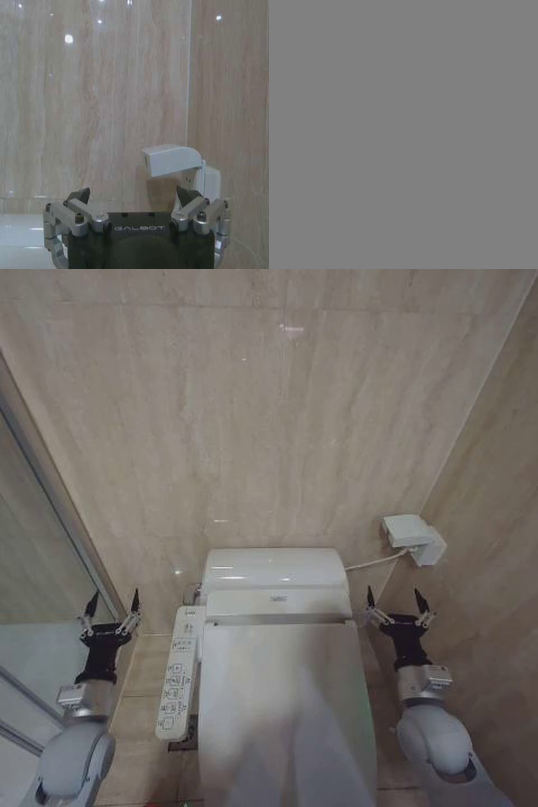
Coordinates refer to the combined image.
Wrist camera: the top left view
[request] What's the distance to the white socket box at <173, 160> from the camera position? (Unit: centimeters)
[reply] approximately 36.5 centimetres
[request] Tell me the distance from the viewpoint to the spot at <87, 76>. (Unit: centimeters)
[reply] approximately 48.5 centimetres
[request] Estimate how far from the lens the spot at <113, 79> is. (Unit: centimeters)
[reply] approximately 49.5 centimetres
[request] Figure out the depth difference between the spot at <96, 152> and the closer spot at <222, 53>
(Unit: centimeters)
[reply] approximately 10.7 centimetres
[request] Estimate the camera's range to the spot at <44, 116>. (Unit: centimeters)
[reply] approximately 45.2 centimetres
